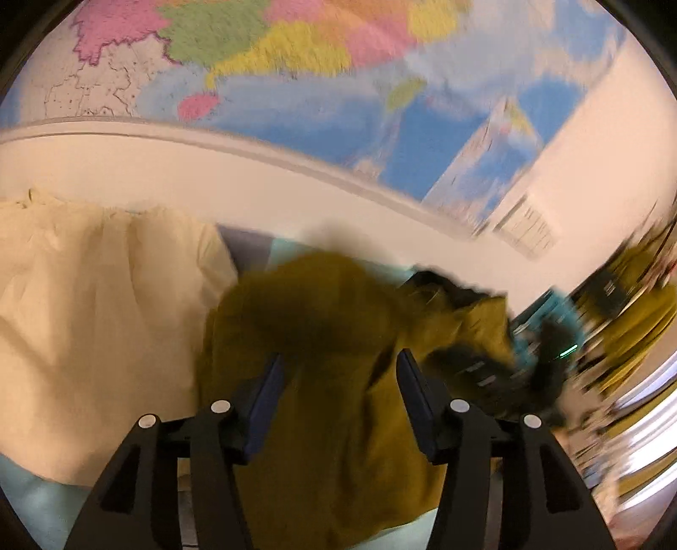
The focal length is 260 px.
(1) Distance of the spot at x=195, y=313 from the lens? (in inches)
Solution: approx. 7 inches
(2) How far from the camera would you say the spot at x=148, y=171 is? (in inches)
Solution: approx. 8 inches
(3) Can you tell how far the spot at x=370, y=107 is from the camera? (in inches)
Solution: approx. 8 inches
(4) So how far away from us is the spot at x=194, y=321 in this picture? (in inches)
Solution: approx. 7 inches
